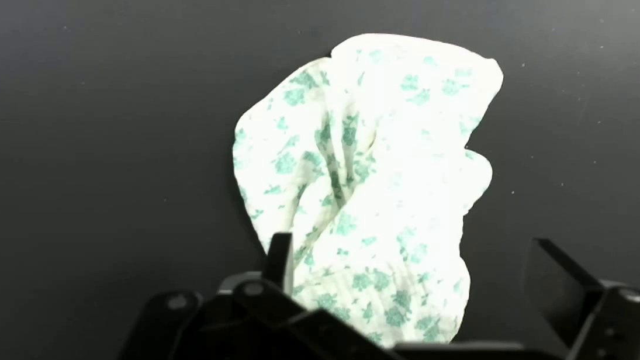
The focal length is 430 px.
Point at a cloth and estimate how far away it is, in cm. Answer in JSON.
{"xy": [360, 175], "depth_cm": 26.0}
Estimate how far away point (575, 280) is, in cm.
12.7
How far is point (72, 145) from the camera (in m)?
0.247
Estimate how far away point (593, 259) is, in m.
0.371
